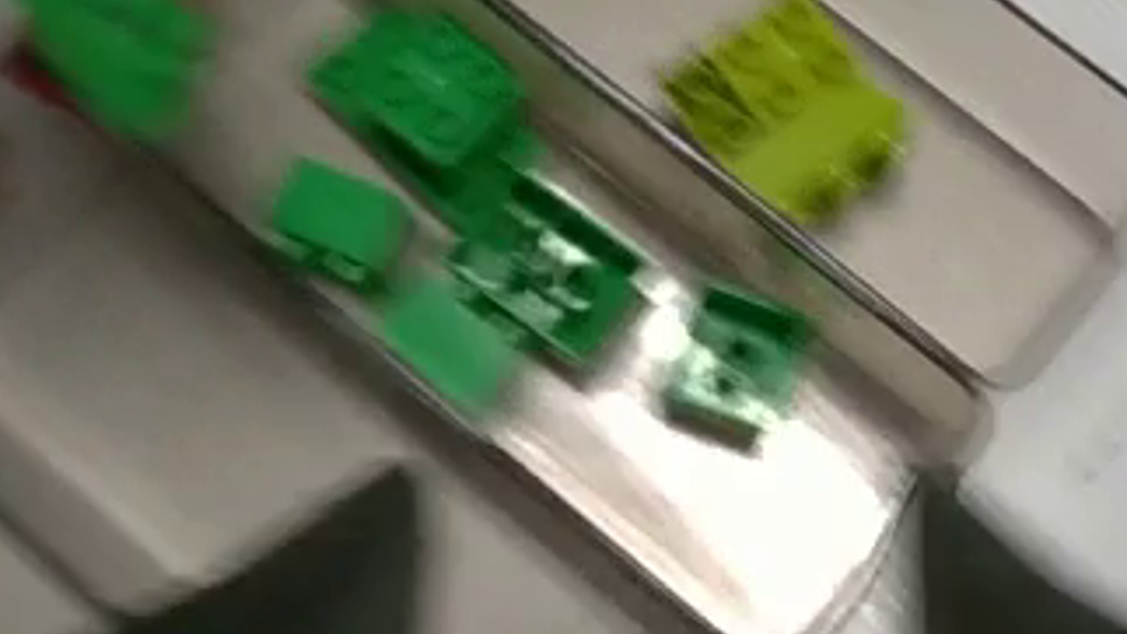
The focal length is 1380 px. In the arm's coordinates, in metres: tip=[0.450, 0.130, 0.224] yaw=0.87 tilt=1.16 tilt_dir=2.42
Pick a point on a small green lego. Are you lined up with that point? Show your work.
Small green lego: at (337, 218)
Spot straight below the gripper: (664, 627)
Error right in the picture ≈ -0.081 m
Error up in the picture ≈ 0.093 m
Picture right, in the arm's axes = (cos(yaw), sin(yaw)) = (cos(0.87), sin(0.87)) = (0.645, 0.764)
Picture up, in the arm's axes = (-sin(yaw), cos(yaw)) = (-0.764, 0.645)
Move = error right · picture right + error up · picture up = -0.081 · (0.645, 0.764) + 0.093 · (-0.764, 0.645) = (-0.123, -0.002) m
Goal = tip + move = (0.450, 0.130) + (-0.123, -0.002) = (0.327, 0.128) m
Distance to move = √((-0.123)² + (-0.002)²) = 0.123 m
Lined up (within 0.02 m)? 0.123 ≥ 0.02, so no
